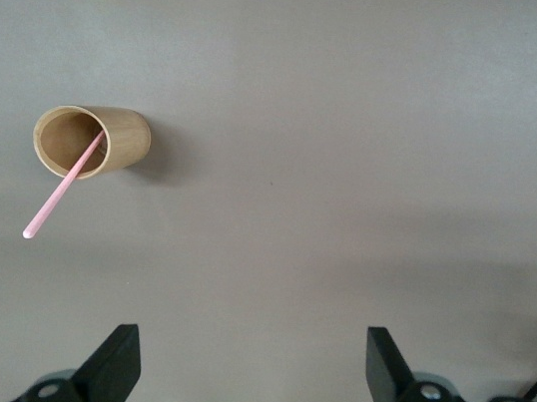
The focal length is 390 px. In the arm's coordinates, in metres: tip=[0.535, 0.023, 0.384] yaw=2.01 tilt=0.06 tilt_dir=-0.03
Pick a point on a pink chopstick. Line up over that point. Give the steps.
Pink chopstick: at (33, 227)
Where the gripper would land: (279, 191)
Offset right in the picture ≈ -0.222 m
Offset up in the picture ≈ 0.000 m
Picture right, in the arm's axes = (cos(yaw), sin(yaw)) = (cos(2.01), sin(2.01)) = (-0.425, 0.905)
Picture up, in the arm's axes = (-sin(yaw), cos(yaw)) = (-0.905, -0.425)
Move = offset right × picture right + offset up × picture up = -0.222 × (-0.425, 0.905) + 0.000 × (-0.905, -0.425) = (0.094, -0.201) m
Target = tip + move = (0.535, 0.023) + (0.094, -0.201) = (0.629, -0.178) m
Length of the move = √(0.094² + (-0.201)²) = 0.222 m
Lined up already (within 0.02 m)? 0.222 ≥ 0.02, so no
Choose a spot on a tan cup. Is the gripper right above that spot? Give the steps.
Tan cup: at (66, 129)
Where the gripper would land: (279, 191)
Offset right in the picture ≈ -0.249 m
Offset up in the picture ≈ 0.091 m
Picture right, in the arm's axes = (cos(yaw), sin(yaw)) = (cos(2.01), sin(2.01)) = (-0.425, 0.905)
Picture up, in the arm's axes = (-sin(yaw), cos(yaw)) = (-0.905, -0.425)
Move = offset right × picture right + offset up × picture up = -0.249 × (-0.425, 0.905) + 0.091 × (-0.905, -0.425) = (0.023, -0.264) m
Target = tip + move = (0.535, 0.023) + (0.023, -0.264) = (0.558, -0.241) m
Length of the move = √(0.023² + (-0.264)²) = 0.265 m
Lined up (within 0.02 m)? 0.265 ≥ 0.02, so no
